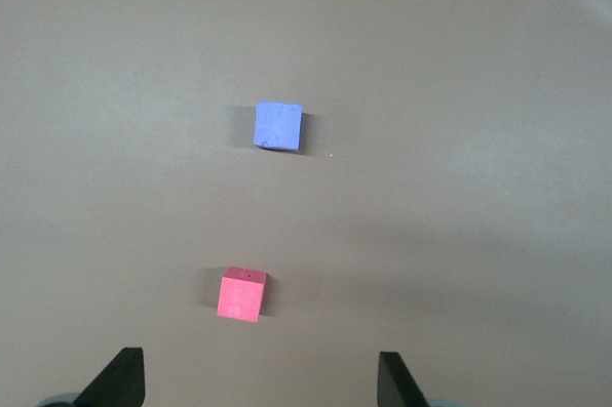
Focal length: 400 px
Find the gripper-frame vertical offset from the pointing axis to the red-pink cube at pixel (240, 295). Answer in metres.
0.076 down
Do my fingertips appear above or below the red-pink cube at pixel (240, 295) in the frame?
below
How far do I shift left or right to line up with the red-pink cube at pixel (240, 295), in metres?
0.056 left
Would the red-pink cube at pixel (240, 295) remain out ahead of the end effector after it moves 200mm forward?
yes
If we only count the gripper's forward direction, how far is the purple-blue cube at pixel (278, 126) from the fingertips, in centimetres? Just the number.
38.8
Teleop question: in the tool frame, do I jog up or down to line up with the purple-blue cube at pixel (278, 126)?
up
